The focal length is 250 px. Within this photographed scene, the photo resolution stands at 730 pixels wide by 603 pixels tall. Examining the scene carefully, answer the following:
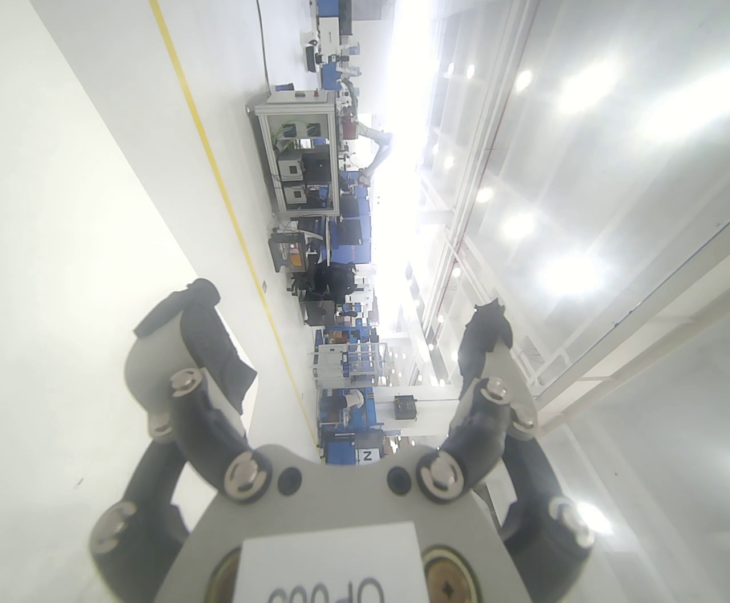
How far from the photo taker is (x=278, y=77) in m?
3.232

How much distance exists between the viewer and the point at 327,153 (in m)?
2.917

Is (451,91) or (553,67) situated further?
(451,91)

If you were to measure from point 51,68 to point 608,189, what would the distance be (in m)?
5.114

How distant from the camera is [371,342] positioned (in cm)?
660.7

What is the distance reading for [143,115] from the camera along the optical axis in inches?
49.90

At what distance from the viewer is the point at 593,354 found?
4.215 meters

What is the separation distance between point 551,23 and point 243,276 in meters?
5.557

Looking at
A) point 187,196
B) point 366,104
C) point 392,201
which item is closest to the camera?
point 187,196

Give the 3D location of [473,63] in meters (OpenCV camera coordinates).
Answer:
(2.343, -4.525, 4.886)

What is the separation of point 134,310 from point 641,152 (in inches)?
194.84

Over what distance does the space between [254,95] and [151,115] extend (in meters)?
1.812

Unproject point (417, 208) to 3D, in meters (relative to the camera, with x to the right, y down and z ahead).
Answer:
(1.760, -2.432, 6.766)

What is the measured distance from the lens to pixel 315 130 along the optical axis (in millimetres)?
2791

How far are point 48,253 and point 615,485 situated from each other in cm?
737.7

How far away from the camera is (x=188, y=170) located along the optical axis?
1.612 m

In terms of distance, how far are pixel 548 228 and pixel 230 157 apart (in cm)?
497.7

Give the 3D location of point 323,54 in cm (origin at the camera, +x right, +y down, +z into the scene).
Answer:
(-36.4, -316.6, 329.2)

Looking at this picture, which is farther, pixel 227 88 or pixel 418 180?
pixel 418 180

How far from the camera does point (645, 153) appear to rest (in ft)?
9.832

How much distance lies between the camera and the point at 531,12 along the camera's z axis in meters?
3.774

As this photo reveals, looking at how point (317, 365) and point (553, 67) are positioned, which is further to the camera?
point (317, 365)

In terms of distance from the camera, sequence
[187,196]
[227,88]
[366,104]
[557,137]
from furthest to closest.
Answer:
1. [366,104]
2. [557,137]
3. [227,88]
4. [187,196]
